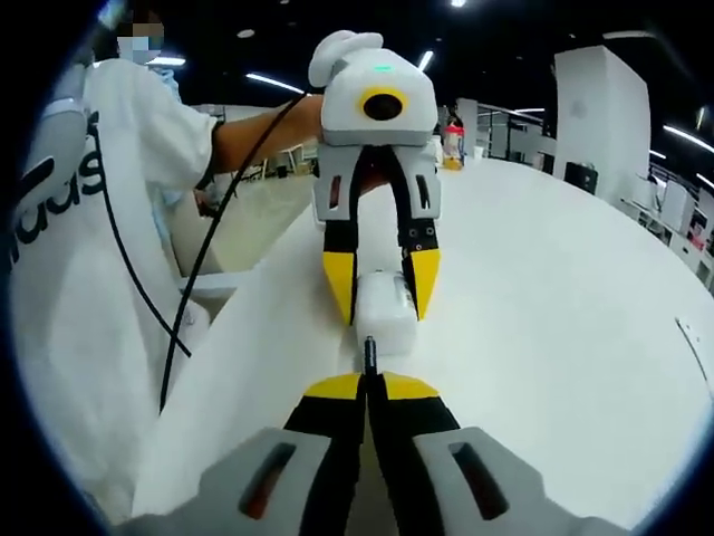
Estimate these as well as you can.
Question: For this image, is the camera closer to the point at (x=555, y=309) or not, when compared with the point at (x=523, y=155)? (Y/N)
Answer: Y.

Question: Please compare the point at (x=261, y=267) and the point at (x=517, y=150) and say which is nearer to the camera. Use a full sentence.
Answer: The point at (x=261, y=267) and the point at (x=517, y=150) differ in depth, and the closer of them is the point at (x=261, y=267).

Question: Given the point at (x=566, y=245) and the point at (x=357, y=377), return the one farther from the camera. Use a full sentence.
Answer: Comparing the point at (x=357, y=377) and the point at (x=566, y=245), the more distant object is the point at (x=566, y=245).

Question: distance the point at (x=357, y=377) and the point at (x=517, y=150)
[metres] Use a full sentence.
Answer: As the crow flies, the point at (x=357, y=377) to the point at (x=517, y=150) is 6.522 metres.

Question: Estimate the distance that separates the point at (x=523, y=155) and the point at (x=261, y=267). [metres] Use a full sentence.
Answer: The point at (x=261, y=267) lies at a distance from the point at (x=523, y=155) of about 6.416 metres.

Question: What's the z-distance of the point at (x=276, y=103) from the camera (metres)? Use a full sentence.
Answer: The distance between the camera and the point at (x=276, y=103) comes out to 4.085 metres.

